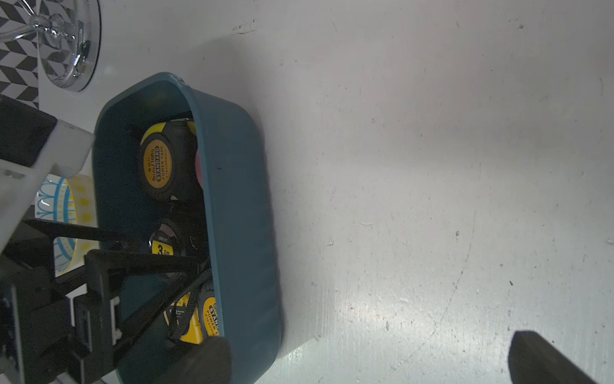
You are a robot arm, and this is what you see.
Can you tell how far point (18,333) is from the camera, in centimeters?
Roughly 20.0 centimeters.
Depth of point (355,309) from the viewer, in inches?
Roughly 8.5 inches.
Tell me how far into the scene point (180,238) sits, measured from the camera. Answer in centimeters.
Roughly 28.1 centimeters.
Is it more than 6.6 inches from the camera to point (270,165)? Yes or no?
Yes.
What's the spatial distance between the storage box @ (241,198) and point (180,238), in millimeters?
Roughly 87 millimeters.
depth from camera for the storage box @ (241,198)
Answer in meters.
Roughly 0.232 meters.
